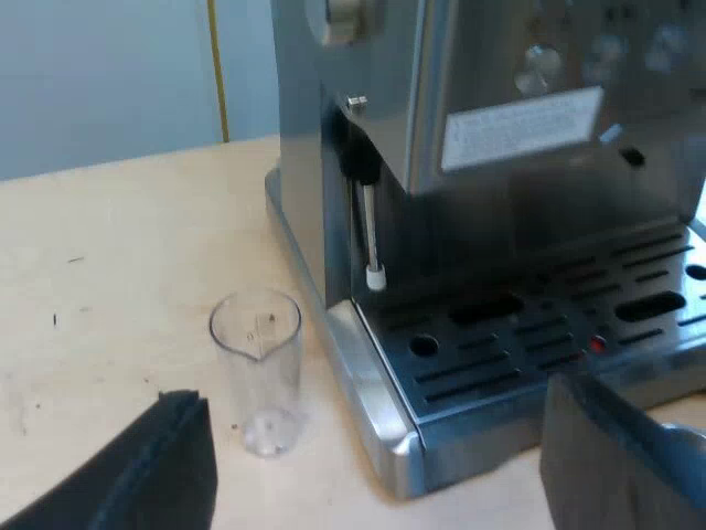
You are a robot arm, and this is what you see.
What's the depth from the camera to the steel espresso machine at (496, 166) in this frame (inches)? About 11.1 in from the camera.
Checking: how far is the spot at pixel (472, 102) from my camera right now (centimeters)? The camera is 25.7 cm from the spot at pixel (472, 102).
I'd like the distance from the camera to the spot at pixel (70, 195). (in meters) It's about 0.640 m away.
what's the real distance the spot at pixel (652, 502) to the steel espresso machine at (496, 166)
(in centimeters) Just about 21.9 cm.
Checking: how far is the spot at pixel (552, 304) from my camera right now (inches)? Depth: 18.7 in.
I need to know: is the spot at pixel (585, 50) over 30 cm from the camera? no
